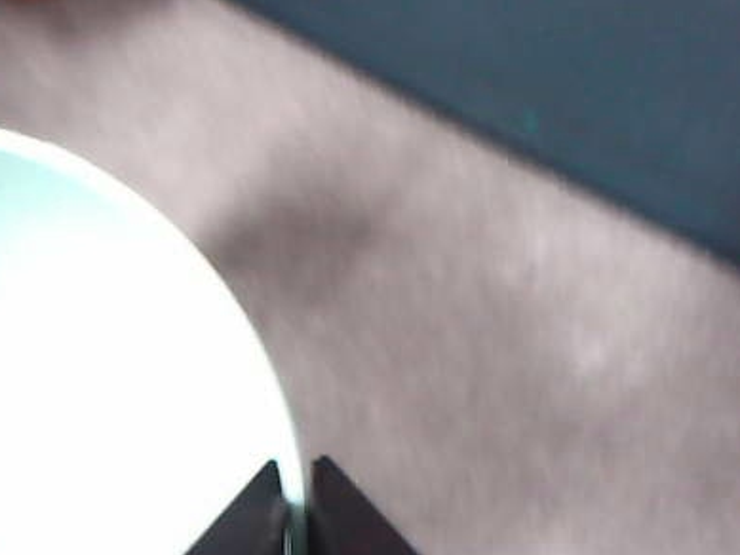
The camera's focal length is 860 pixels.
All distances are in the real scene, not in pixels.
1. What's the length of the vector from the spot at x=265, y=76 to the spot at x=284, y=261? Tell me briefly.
Approximately 2.2 in.
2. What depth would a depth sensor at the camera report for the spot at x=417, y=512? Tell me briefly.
The depth is 8.4 in.
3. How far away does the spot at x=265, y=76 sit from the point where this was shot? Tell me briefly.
Around 9.7 in.
